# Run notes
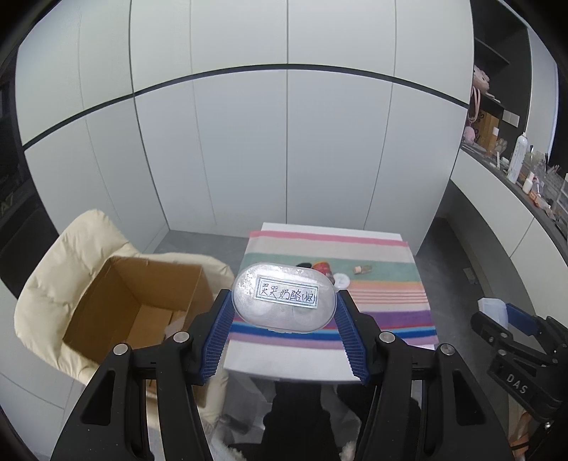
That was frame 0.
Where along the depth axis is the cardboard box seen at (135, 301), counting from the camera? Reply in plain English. The range from the camera to the cardboard box seen at (135, 301) is 55.1 centimeters.
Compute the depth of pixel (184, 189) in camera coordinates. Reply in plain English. In camera coordinates, pixel (184, 189) has a depth of 125.6 centimeters.
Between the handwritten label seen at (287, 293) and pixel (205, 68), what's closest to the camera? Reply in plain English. Comparing how far the handwritten label seen at (287, 293) and pixel (205, 68) are from the camera, the nearer is the handwritten label seen at (287, 293).
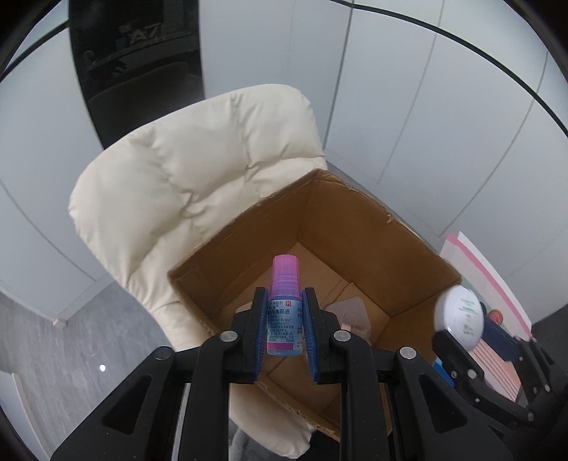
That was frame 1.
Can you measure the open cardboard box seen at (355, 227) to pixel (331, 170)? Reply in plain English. Pixel (331, 170) lies at a distance from the open cardboard box seen at (355, 227) of about 106.6 centimeters.
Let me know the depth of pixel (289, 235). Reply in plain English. The image puts pixel (289, 235) at a depth of 44.0 centimeters.
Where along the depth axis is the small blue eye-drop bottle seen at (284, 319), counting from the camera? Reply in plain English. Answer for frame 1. The small blue eye-drop bottle seen at (284, 319) sits 11.0 centimeters from the camera.
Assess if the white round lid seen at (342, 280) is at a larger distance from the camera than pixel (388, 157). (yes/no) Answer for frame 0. No
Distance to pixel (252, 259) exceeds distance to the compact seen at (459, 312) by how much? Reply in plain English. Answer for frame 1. Relative to the camera, pixel (252, 259) is deeper than the compact seen at (459, 312) by 27.5 centimeters.
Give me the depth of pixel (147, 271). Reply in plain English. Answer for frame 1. From where the picture was taken, pixel (147, 271) is about 29.4 centimeters away.
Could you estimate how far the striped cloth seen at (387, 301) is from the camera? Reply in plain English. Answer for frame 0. The striped cloth seen at (387, 301) has a depth from the camera of 56.1 centimeters.
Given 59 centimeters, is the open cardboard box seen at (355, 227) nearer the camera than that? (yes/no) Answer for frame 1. Yes
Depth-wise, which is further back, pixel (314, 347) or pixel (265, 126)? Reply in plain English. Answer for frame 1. Of pixel (314, 347) and pixel (265, 126), the more remote from the camera is pixel (265, 126).
